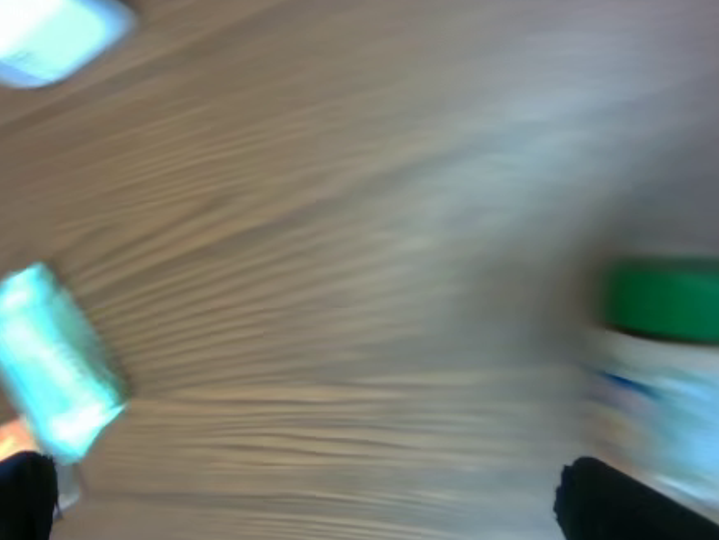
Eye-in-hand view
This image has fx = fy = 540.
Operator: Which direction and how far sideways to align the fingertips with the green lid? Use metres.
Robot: 0.139 to the right
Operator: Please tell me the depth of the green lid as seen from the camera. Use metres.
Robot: 0.188
